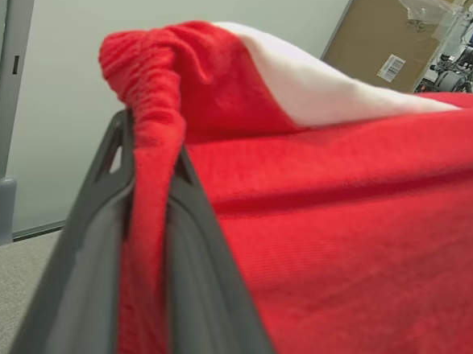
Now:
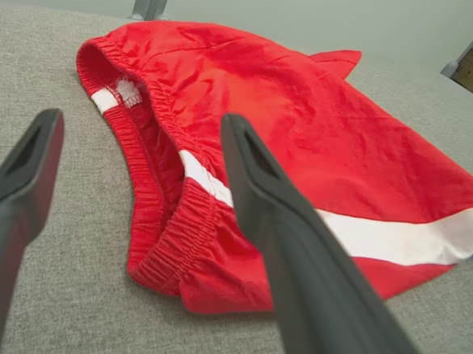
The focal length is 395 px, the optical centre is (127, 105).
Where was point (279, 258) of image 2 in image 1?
on the gripper
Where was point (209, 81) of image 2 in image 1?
out of view
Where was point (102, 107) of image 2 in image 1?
out of view
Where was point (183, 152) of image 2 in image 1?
out of view
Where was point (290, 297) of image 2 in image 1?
on the gripper
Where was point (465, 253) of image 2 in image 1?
out of view
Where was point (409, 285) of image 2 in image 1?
out of view
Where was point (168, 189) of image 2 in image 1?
out of view
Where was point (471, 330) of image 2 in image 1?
out of view
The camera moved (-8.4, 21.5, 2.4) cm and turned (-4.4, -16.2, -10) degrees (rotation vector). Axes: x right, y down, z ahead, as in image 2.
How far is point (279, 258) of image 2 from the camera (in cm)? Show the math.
Same point in image 1: it moves with the camera, so can't triangulate
Depth by eye ≈ 7.5 cm
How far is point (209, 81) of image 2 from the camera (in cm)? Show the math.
Same point in image 1: out of view, so can't triangulate
Depth by eye ≈ 27.7 cm
